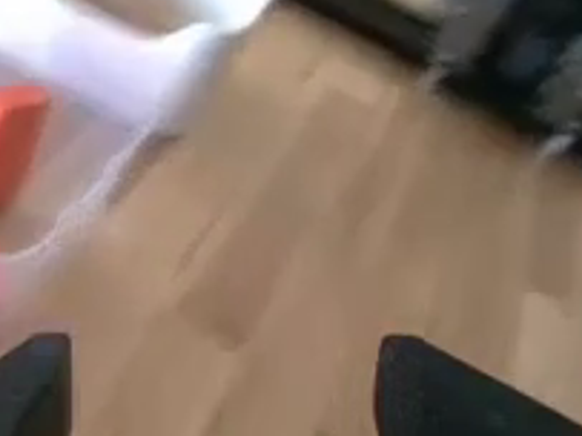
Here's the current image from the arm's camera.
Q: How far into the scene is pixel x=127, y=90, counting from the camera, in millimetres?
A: 524mm
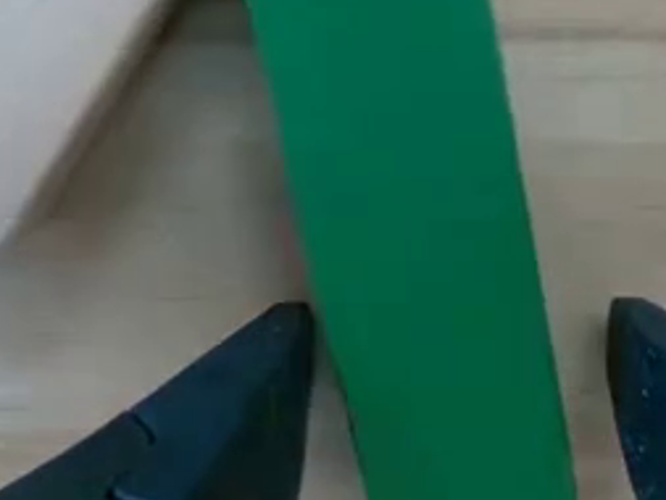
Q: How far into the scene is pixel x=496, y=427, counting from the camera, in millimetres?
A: 100mm
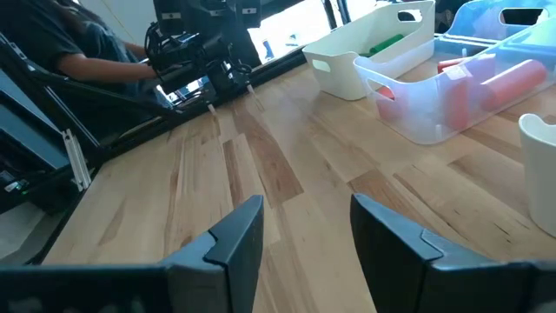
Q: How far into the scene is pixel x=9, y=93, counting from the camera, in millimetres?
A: 1734mm
